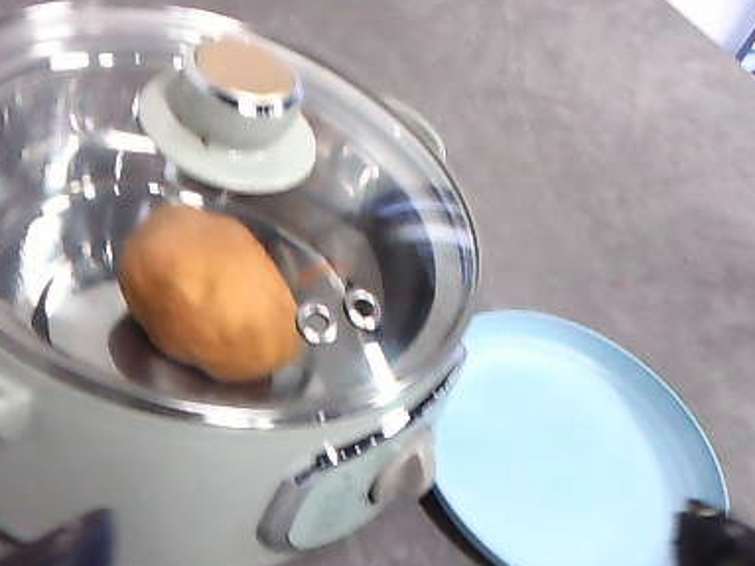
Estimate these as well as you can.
In relation to the lid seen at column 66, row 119, is the potato right or left in the image?
right

Vertically in the image, from the potato to the lid: up or down?
up

